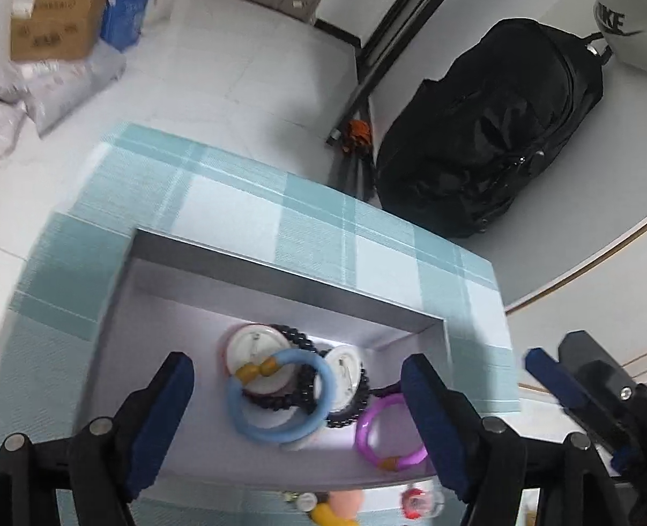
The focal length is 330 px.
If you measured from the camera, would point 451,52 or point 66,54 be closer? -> point 66,54
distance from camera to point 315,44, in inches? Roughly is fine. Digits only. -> 66
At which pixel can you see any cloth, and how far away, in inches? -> 243,189, 10 inches
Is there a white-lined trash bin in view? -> No.
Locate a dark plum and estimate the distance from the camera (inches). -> Dark plum not found.
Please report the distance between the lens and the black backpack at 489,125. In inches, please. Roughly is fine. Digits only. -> 15
